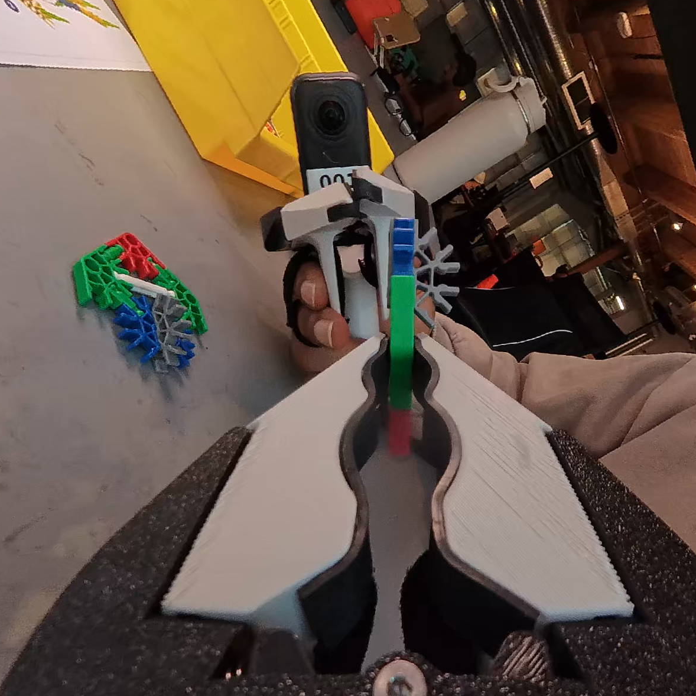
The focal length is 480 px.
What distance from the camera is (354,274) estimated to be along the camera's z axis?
10.42 inches

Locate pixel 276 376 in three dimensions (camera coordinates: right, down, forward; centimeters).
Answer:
(-4.4, 2.0, 31.8)

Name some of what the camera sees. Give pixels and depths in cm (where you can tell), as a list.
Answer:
- blue snowflake (403,245): 12.5 cm
- grey snowflake (435,279)
- green connector (401,312): 12.4 cm
- white bottle (467,147): 74.7 cm

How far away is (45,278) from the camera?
0.712 ft

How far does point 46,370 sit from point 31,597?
0.266ft

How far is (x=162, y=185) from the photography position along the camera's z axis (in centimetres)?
32.8

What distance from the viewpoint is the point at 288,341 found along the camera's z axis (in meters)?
0.355

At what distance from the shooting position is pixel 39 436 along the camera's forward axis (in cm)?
17.7

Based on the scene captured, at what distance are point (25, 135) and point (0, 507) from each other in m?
0.181

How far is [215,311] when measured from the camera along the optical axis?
304 mm

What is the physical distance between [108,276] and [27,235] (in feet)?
0.103

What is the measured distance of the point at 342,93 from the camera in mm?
298

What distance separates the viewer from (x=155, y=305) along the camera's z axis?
0.239m

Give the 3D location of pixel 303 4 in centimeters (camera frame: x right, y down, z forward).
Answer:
(-4.1, -35.8, 54.7)
